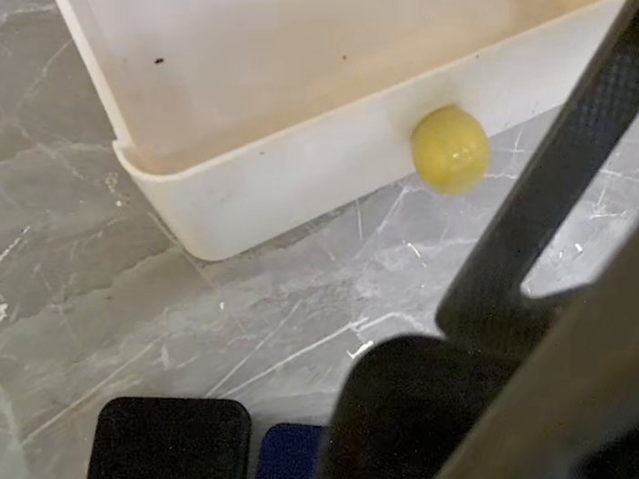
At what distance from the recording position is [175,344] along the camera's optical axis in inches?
12.42

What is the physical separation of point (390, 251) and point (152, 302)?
0.381 ft

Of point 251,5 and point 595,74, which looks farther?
point 251,5

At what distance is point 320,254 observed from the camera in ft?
1.07

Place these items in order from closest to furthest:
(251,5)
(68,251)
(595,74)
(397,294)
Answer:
1. (595,74)
2. (251,5)
3. (397,294)
4. (68,251)

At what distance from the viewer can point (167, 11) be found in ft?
0.94

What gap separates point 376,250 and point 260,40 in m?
0.10

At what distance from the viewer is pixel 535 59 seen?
22.5 centimetres

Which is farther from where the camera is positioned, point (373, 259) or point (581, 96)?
point (373, 259)

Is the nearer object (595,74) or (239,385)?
(595,74)

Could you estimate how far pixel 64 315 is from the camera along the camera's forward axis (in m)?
0.33

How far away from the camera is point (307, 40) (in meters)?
0.28

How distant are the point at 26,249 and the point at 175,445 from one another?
0.13 metres

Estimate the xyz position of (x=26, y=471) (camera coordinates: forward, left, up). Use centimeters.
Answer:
(29.9, 12.1, -9.6)

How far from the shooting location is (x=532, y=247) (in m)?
0.09

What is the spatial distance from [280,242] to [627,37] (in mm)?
256

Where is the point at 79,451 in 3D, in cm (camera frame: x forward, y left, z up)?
(30.1, 10.1, -8.9)

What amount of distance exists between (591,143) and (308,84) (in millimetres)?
194

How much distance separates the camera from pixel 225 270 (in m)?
0.33

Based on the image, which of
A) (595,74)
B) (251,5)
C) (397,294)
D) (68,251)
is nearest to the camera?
(595,74)

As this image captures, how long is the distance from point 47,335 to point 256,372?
0.311 feet

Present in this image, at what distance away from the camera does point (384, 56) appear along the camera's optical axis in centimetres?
27.5

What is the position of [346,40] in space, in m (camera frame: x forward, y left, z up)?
(0.279, -0.015, 0.078)
